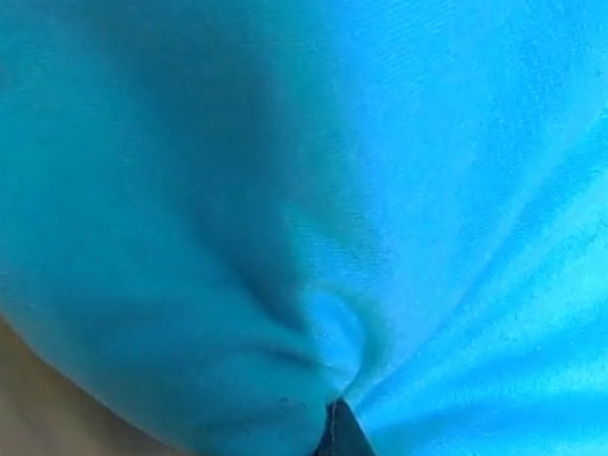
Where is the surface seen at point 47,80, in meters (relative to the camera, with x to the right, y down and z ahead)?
(-0.031, -0.018, 0.099)

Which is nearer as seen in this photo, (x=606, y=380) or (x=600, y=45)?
(x=600, y=45)

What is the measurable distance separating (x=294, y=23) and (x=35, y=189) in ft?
0.13

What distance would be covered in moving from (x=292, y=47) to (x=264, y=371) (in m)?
0.05

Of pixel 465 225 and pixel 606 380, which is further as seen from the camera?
pixel 606 380

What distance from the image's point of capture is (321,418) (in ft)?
0.40

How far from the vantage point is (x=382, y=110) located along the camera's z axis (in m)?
0.11

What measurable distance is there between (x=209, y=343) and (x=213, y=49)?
0.04m

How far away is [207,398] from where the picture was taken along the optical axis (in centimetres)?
11.8

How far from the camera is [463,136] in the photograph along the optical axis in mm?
117

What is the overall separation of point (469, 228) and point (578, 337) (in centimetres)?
3.6

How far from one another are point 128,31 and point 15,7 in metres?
0.01

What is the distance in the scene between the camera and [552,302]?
0.14 meters

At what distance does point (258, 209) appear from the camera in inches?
4.34

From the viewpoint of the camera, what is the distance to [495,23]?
0.361ft

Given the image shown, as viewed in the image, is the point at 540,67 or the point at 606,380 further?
the point at 606,380

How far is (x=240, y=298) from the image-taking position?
11.5 cm

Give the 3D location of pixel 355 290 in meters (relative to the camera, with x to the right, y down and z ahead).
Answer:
(0.008, 0.009, 0.119)

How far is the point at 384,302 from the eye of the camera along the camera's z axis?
12.2 centimetres

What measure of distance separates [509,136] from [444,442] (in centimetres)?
6.0

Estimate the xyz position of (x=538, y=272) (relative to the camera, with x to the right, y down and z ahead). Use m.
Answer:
(0.039, 0.008, 0.133)
